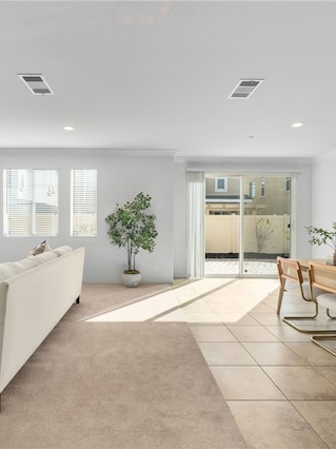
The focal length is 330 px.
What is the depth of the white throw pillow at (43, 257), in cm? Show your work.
Endpoints: (30, 261), (56, 254)
True size ≈ 29.2 cm
Size in pixels = √((56 − 30)² + (261 − 254)²) = 27 px
Depth = focal length × true size ÷ size in pixels = 330 × 29.2 ÷ 27 = 356.9 cm
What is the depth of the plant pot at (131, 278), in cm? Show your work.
Endpoints: (121, 278), (141, 278)
True size ≈ 37.6 cm
Size in pixels = 141 − 121 = 20 px
Depth = focal length × true size ÷ size in pixels = 330 × 37.6 ÷ 20 = 620.4 cm
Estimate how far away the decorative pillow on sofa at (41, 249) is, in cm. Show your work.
Endpoints: (28, 255), (50, 247)
True size ≈ 31.1 cm
Size in pixels = √((50 − 28)² + (255 − 247)²) = 23 px
Depth = focal length × true size ÷ size in pixels = 330 × 31.1 ÷ 23 = 446.2 cm
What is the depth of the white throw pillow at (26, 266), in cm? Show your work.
Endpoints: (16, 267), (34, 262)
True size ≈ 17.3 cm
Size in pixels = √((34 − 16)² + (267 − 262)²) = 19 px
Depth = focal length × true size ÷ size in pixels = 330 × 17.3 ÷ 19 = 300.5 cm
